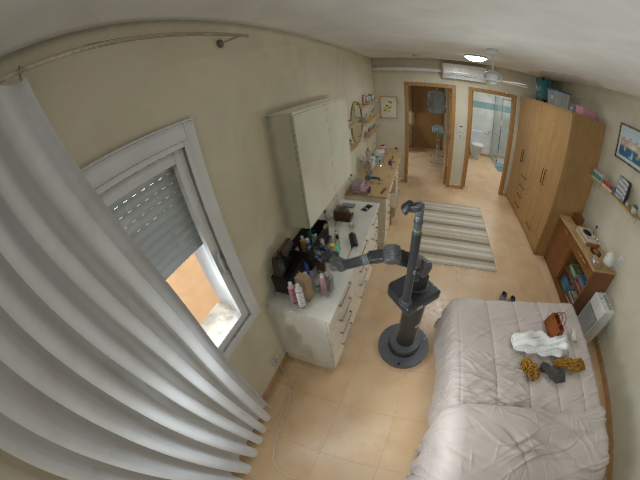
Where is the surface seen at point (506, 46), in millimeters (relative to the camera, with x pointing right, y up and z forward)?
(1656, 1718, 1262)

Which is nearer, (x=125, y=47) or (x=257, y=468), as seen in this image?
(x=125, y=47)

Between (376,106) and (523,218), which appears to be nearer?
(523,218)

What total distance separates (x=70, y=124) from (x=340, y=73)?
2708 mm

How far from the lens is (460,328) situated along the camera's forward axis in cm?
159.0

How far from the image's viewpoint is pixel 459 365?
1.36 meters

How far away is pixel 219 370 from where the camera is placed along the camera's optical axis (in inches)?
40.53

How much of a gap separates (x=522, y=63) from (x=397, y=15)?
7.920 ft

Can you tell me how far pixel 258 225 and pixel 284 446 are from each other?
5.570 ft

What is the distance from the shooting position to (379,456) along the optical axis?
1.30 meters

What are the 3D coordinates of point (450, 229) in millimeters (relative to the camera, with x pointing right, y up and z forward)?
(1988, 160, 3418)

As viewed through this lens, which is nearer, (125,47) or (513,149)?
(125,47)

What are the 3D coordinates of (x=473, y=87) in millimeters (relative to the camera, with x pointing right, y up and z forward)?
(2722, 2705, 3219)

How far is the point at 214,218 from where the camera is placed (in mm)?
1130

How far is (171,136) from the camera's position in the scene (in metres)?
0.81

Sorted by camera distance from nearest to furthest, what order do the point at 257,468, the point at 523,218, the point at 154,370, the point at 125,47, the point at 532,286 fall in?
the point at 125,47
the point at 154,370
the point at 257,468
the point at 532,286
the point at 523,218

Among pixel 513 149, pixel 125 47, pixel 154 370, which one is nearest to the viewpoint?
pixel 125 47

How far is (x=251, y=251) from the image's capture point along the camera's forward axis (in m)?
1.47

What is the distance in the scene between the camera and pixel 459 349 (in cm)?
145.8

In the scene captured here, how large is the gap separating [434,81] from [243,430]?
17.339ft

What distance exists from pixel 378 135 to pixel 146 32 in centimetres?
457.7

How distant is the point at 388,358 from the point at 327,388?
23.36 inches

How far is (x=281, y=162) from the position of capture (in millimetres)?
1530
